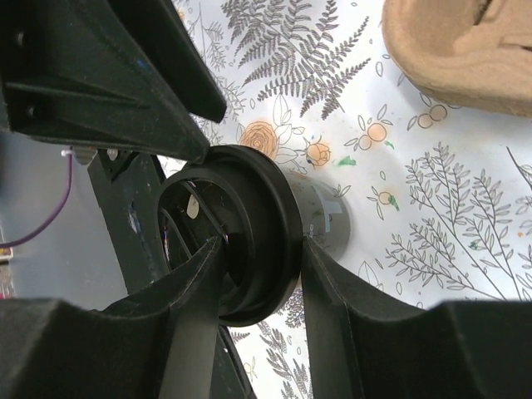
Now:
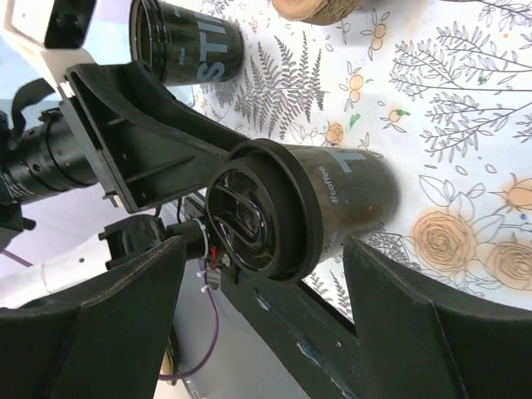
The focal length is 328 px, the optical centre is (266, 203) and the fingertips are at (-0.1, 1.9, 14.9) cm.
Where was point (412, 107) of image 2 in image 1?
[405, 207]
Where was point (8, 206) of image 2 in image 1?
out of view
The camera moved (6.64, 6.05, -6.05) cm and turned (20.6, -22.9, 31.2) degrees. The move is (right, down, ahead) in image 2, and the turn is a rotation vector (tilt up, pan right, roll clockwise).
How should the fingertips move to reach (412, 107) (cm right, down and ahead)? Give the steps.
In image 1: (405, 207)
Lens distortion: small
Corrected for the turn = (405, 207) rotated by (-20.6, 22.9, -31.2) degrees = (615, 200)
Parallax in x = 615 - 412 = 203 px
Pixels from centre = 615 - 266 = 349 px
Depth = (focal length * move right - pixels from centre * move ahead) / parallax = (328 * 6.64 - 349 * (-6.05)) / 203 = (2177.92 - (-2111.45)) / 203 = 4289.37 / 203 = 21.1 cm
Right of the camera = (x - centre x) * depth / focal length = (412 - 266) * 21.1 / 328 = 9.4 cm
Down from the camera = (y - centre y) * depth / focal length = (107 - 203) * 21.1 / 328 = -6.2 cm
Offset = (right, down, depth) - fingertips = (9.4, -6.2, 21.1) - (-0.1, 1.9, 14.9) = (9.5, -8.1, 6.2) cm
Between the fingers? no
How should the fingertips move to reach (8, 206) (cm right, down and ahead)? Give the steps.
In image 1: out of view, so can't triangulate
Estimated depth ~ 27.0 cm
Right of the camera ~ -21.5 cm
Down from the camera ~ 0.3 cm
Offset = (right, down, depth) - fingertips = (-21.5, 0.3, 27.0) - (-0.1, 1.9, 14.9) = (-21.4, -1.6, 12.1) cm
Between the fingers? no
